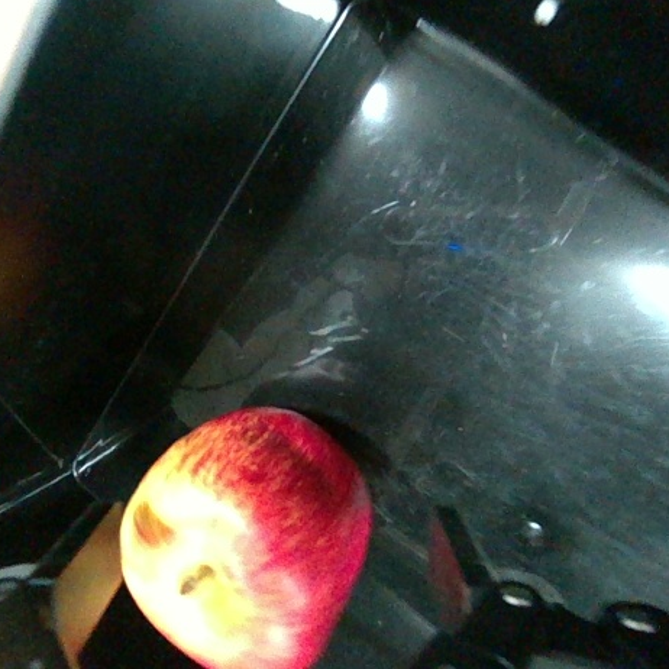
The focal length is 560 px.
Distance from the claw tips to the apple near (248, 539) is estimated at 0.032 m.
